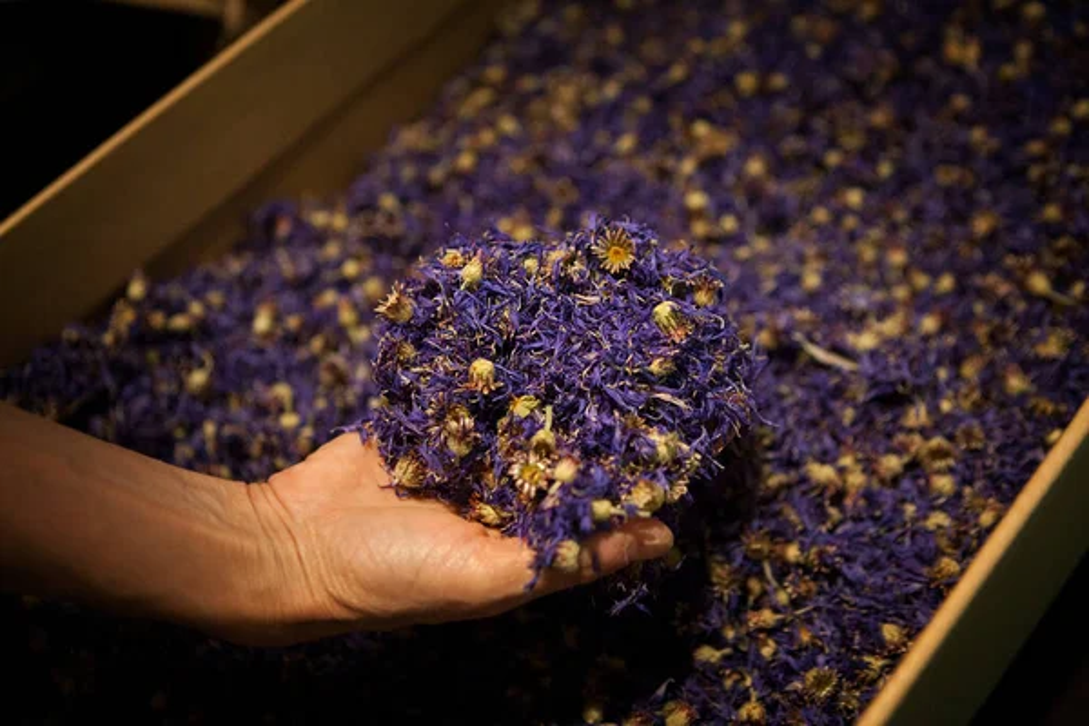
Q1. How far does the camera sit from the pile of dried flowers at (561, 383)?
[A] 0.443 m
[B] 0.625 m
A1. [A] 0.443 m

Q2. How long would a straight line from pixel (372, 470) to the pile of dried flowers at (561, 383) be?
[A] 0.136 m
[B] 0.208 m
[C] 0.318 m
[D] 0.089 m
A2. [D] 0.089 m

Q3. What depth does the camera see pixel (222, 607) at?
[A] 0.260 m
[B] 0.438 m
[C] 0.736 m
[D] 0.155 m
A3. [B] 0.438 m

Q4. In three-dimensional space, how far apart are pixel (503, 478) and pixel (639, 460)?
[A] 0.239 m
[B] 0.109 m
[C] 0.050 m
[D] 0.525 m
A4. [C] 0.050 m

